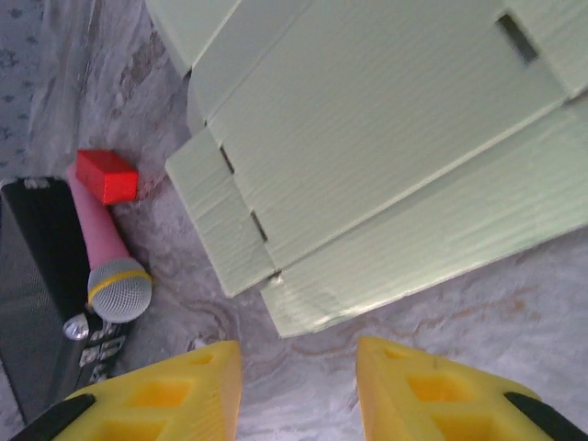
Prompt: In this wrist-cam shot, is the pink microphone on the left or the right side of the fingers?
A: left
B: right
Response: A

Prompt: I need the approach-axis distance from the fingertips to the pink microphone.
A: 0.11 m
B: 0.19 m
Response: B

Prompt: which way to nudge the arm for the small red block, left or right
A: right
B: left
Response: B

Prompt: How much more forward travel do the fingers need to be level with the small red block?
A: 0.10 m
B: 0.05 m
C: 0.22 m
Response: C

